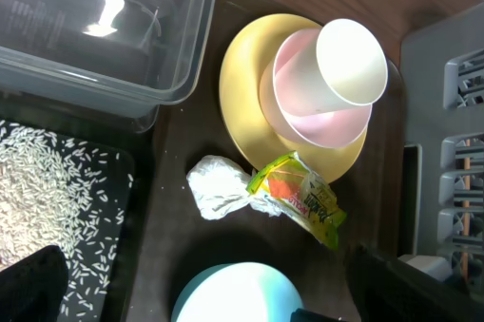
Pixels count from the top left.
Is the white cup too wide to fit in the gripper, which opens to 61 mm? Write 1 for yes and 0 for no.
1
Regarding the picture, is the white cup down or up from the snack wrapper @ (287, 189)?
up
